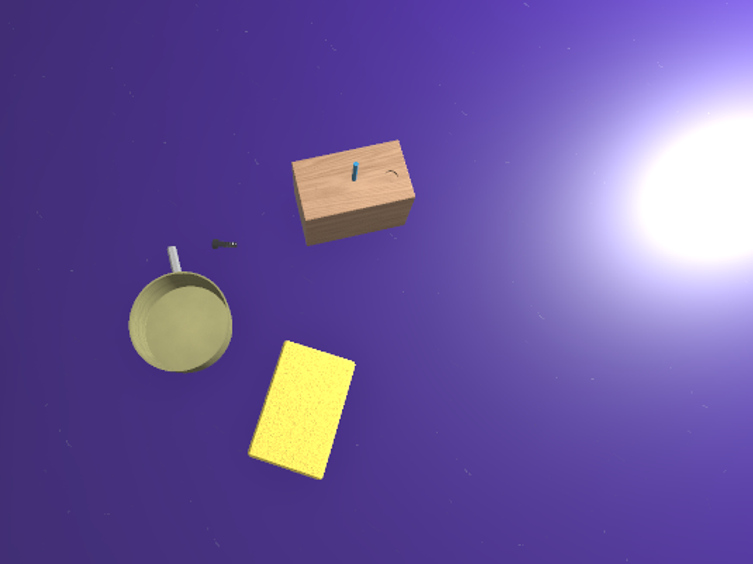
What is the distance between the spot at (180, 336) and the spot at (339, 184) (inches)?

8 inches

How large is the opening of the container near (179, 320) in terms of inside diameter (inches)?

4 inches

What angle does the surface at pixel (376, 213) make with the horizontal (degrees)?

90°

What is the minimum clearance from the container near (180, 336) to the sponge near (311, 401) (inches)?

2 inches

